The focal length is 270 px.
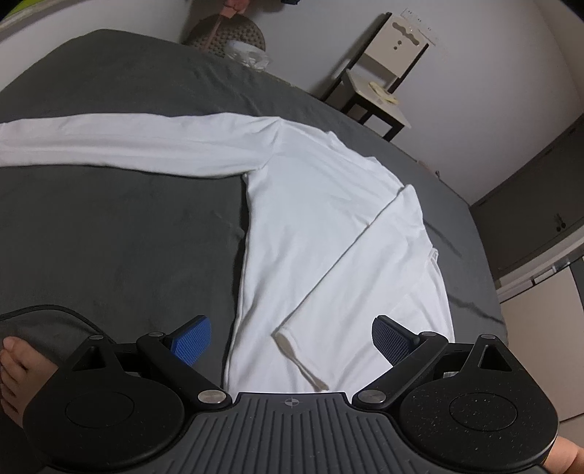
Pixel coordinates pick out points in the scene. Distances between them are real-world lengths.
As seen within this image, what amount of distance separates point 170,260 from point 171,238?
0.03m

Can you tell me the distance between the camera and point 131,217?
27.2 cm

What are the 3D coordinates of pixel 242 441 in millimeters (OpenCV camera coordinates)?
(-10, 39, 48)

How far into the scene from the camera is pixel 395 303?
16.98 inches

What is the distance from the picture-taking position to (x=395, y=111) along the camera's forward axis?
1455mm

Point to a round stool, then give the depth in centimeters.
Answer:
(226, 33), 128.0 centimeters

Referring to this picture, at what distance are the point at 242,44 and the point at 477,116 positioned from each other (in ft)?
6.28

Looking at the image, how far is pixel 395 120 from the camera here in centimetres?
139.5

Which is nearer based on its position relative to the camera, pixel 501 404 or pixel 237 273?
pixel 501 404

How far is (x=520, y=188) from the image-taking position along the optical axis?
2.08 meters

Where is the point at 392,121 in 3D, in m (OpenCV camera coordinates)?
(0.603, -0.789, 1.400)

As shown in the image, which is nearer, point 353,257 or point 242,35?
point 353,257

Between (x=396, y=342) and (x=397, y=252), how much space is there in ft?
1.38

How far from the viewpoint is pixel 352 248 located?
435 millimetres

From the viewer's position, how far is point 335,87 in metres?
1.59

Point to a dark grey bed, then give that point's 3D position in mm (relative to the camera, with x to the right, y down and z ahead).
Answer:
(120, 233), at (-182, -24, 257)

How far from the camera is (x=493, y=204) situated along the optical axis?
2394 millimetres

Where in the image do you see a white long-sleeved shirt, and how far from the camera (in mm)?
(310,226), 409 mm

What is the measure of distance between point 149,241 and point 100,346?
0.22 metres

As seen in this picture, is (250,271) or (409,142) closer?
(250,271)

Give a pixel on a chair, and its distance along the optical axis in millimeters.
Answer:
[395,51], 1350 millimeters
